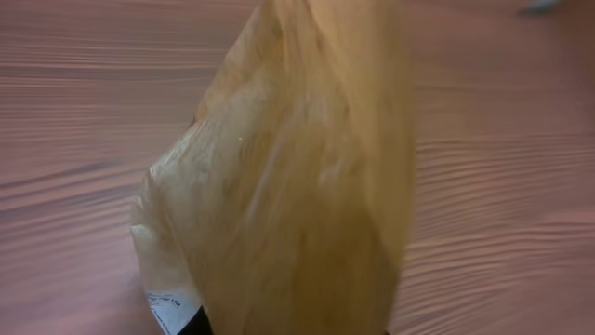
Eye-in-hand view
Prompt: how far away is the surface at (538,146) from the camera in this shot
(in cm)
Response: approx. 44.3 centimetres

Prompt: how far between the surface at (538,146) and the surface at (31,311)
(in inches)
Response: approx. 24.2 inches

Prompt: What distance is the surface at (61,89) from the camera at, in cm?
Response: approx. 27.3 centimetres

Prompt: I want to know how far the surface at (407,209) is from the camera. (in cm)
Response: approx. 33.6 centimetres

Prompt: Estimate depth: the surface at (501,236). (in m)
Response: approx. 0.371 metres

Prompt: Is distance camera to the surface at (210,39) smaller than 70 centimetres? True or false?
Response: true

